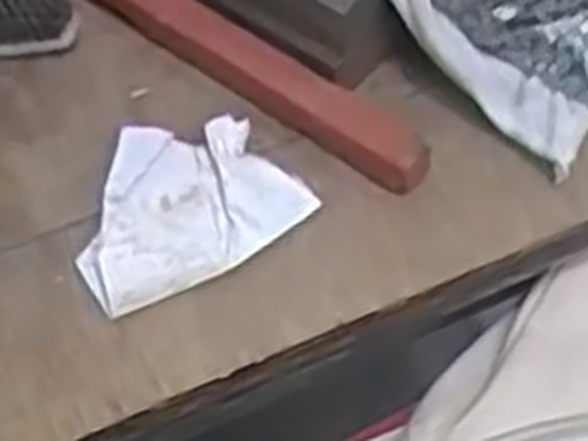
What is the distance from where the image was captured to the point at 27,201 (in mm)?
317

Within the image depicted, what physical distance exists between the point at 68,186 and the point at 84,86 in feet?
0.112

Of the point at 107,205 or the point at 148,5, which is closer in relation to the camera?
the point at 107,205

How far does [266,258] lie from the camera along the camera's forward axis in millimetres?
304

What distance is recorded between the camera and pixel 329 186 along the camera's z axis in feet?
1.044

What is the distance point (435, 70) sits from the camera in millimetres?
327

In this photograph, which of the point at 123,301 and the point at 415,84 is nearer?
the point at 123,301

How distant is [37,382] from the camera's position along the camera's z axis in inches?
11.38

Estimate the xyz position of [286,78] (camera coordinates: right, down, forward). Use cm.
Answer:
(-0.2, -3.4, 32.2)

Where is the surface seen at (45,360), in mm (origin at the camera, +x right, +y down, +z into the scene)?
(-54, 31, 292)

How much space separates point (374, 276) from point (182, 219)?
0.150ft

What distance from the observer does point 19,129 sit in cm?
32.9

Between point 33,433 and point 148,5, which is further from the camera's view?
point 148,5

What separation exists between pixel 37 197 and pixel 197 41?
5.5cm

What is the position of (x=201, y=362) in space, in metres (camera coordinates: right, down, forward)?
(-0.020, 0.031, 0.290)

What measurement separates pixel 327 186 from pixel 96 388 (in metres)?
0.074

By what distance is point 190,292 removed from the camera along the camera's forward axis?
30.2cm

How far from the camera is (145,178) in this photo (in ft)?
1.006

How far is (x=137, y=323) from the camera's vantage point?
0.977ft

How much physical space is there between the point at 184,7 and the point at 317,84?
1.67 inches

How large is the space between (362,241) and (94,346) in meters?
0.066
